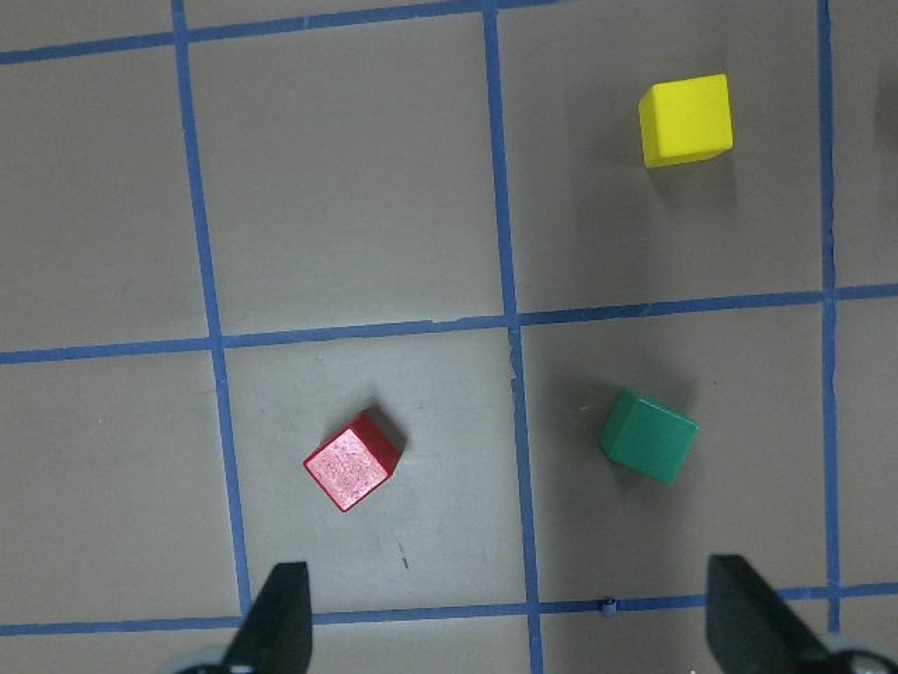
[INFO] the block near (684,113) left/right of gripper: right
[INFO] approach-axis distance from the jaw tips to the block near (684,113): 30 centimeters
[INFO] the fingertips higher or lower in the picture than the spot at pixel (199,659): higher
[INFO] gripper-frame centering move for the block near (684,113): 14 centimeters to the right, 18 centimeters up
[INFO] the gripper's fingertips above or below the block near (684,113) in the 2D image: below
